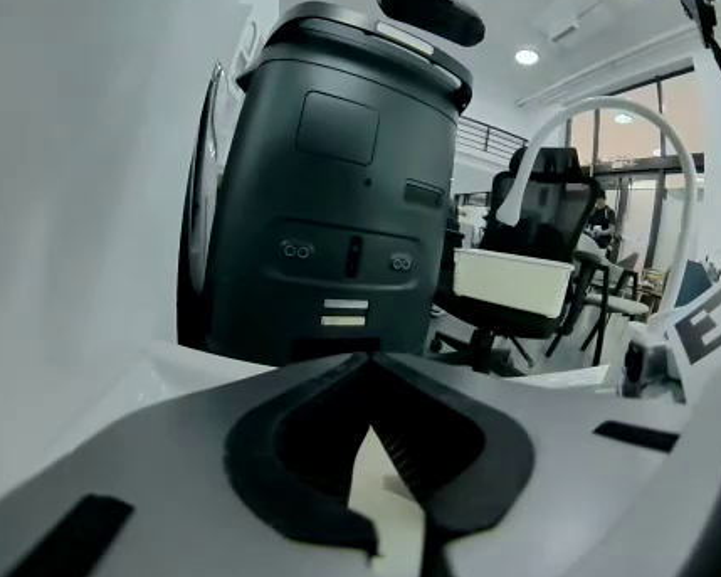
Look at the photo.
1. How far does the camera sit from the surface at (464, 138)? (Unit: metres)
Approximately 4.221 m.
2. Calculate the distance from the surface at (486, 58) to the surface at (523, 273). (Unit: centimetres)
Approximately 532.0 cm.
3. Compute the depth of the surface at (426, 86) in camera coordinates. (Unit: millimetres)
Approximately 410 mm.
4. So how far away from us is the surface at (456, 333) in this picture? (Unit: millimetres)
Approximately 1194 mm.
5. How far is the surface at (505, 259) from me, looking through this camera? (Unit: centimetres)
Approximately 62.1 cm.
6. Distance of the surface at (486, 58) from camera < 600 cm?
Yes.
